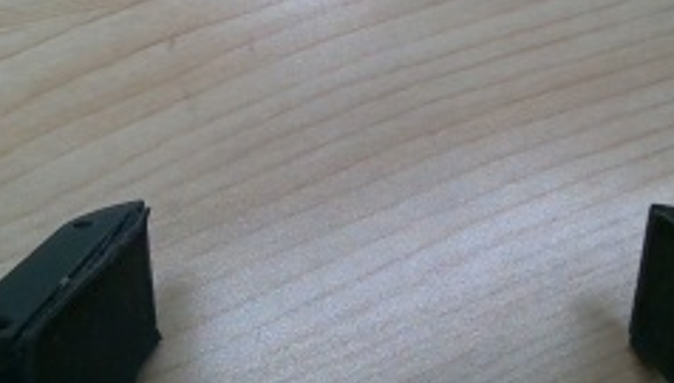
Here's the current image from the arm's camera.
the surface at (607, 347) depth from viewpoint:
0.10 metres.
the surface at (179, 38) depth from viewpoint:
0.13 metres.
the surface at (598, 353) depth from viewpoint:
0.10 metres.
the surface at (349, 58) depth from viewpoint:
0.13 metres.
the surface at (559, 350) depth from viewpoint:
0.10 metres.
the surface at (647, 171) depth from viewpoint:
0.12 metres.
